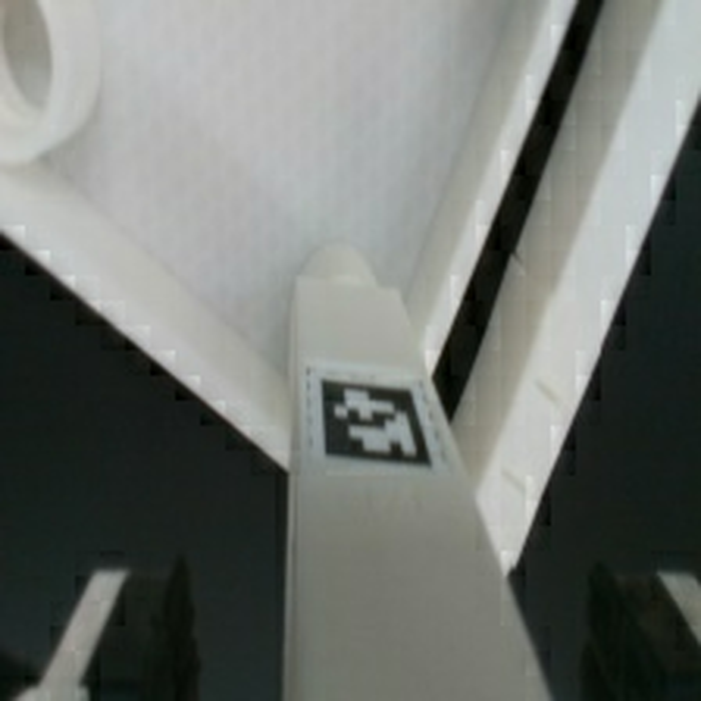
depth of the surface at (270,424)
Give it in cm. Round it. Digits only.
16
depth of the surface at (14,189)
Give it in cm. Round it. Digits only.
14
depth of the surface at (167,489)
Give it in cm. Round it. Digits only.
19
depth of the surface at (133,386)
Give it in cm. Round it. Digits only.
18
